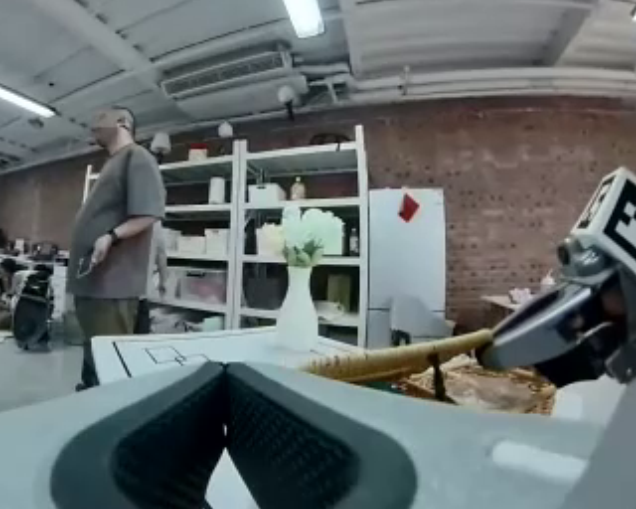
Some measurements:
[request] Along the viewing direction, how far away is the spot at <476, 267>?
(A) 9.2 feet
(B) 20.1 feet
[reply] A
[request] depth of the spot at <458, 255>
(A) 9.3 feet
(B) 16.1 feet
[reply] A
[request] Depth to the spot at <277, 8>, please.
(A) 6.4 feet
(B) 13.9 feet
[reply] A
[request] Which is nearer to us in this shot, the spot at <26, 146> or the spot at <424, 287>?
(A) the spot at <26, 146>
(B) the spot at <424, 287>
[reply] B
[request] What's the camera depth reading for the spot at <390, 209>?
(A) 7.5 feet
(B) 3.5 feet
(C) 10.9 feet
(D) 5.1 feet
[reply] A
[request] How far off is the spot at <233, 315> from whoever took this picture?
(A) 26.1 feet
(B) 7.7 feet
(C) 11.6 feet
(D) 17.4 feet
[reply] B
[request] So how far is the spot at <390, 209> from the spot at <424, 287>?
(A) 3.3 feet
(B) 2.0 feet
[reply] B
